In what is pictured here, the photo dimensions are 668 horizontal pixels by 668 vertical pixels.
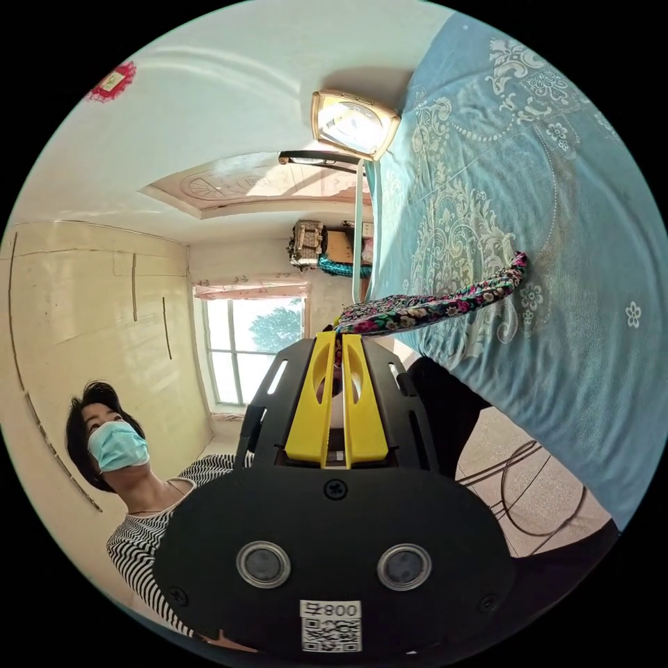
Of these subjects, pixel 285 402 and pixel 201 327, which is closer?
pixel 285 402

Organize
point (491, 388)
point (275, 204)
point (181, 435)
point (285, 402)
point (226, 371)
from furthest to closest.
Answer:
point (226, 371) → point (181, 435) → point (275, 204) → point (491, 388) → point (285, 402)

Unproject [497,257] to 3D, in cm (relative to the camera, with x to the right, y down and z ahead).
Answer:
(24.6, -12.5, 22.2)

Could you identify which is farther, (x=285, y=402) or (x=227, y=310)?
(x=227, y=310)

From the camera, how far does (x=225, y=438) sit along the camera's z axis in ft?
11.070

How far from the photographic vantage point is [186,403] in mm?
2745

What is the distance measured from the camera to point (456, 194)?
29.1 centimetres

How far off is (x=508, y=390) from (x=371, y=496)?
280 mm

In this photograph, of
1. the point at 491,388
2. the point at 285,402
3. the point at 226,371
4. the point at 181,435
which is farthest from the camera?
the point at 226,371

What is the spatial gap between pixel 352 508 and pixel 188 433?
160.31 inches

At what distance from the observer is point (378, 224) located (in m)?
0.830

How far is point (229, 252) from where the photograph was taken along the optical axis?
2.669m

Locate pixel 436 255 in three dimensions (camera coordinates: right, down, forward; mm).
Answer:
(232, -197, 395)

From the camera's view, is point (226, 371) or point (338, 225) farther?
point (226, 371)

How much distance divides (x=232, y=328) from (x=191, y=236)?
170.8 cm

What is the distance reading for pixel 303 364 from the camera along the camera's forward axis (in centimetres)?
9.2

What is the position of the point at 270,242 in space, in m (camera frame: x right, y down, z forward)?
(-1.018, -1.485, 2.672)

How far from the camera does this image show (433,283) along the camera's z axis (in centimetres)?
41.4

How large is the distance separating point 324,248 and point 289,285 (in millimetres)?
919

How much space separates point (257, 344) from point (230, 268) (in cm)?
137.6

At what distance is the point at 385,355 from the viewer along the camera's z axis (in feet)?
0.325

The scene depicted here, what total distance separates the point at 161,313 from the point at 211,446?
2.700 meters

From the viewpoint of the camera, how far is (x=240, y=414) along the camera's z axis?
340.2 centimetres
